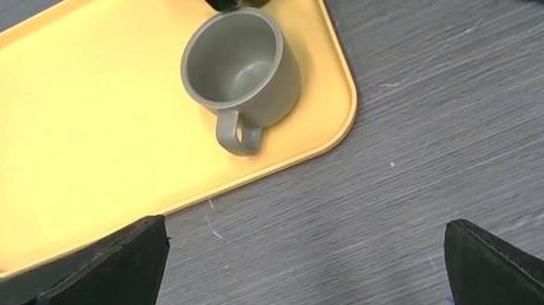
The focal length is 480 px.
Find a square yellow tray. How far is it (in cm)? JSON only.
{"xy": [90, 140], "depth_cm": 36.2}
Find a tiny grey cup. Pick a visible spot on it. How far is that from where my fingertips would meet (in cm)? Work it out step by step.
Where the fingertips would meet: pixel (303, 228), depth: about 14.9 cm
Tiny grey cup: pixel (239, 66), depth: about 32.4 cm
Forward = object depth - fingertip depth = 32.4 - 14.9 = 17.5 cm
Right of the fingertips: about -4.6 cm
Down from the fingertips: about -8.8 cm
Distance = sqrt(forward^2 + right^2 + down^2) = sqrt(17.5^2 + (-4.6)^2 + (-8.8)^2) = 20.1 cm
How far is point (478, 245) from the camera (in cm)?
12.1
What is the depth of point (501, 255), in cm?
10.9
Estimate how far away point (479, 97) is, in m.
0.286
